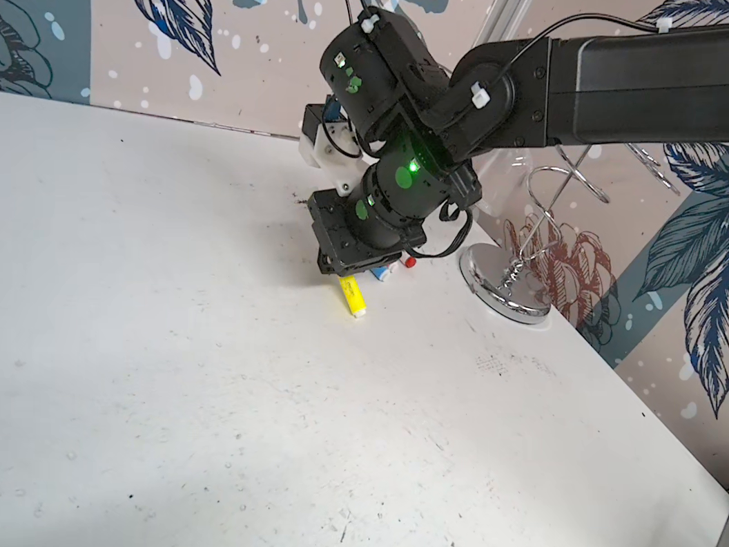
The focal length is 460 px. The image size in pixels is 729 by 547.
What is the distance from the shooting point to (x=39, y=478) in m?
0.270

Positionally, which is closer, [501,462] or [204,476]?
[204,476]

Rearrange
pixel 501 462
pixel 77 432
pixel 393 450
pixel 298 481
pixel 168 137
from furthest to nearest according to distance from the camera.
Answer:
pixel 168 137, pixel 501 462, pixel 393 450, pixel 298 481, pixel 77 432

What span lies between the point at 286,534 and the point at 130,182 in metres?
0.351

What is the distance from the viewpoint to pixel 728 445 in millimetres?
571

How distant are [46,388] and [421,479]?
0.258 meters

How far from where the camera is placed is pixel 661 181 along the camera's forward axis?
0.624m

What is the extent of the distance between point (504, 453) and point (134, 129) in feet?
1.656

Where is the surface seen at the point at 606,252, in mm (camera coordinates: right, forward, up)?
(383, 693, 31)

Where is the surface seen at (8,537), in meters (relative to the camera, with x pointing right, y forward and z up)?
(-0.171, 0.245, -0.122)

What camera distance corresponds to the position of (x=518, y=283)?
664 mm

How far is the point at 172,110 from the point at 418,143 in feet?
1.446

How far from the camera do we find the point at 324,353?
0.423 m

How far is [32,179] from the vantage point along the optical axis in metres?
0.441

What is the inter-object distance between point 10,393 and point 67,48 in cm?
40.1

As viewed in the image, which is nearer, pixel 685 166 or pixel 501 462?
pixel 501 462

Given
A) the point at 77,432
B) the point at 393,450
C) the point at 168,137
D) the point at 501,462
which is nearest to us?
the point at 77,432

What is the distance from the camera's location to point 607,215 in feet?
2.254

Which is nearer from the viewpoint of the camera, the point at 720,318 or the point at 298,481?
the point at 298,481

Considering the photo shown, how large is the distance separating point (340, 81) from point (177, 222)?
21.8cm

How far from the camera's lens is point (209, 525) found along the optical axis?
0.281 meters

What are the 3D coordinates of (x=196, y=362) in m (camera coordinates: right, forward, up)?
(-0.122, 0.365, -0.063)

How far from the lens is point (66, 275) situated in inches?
14.88
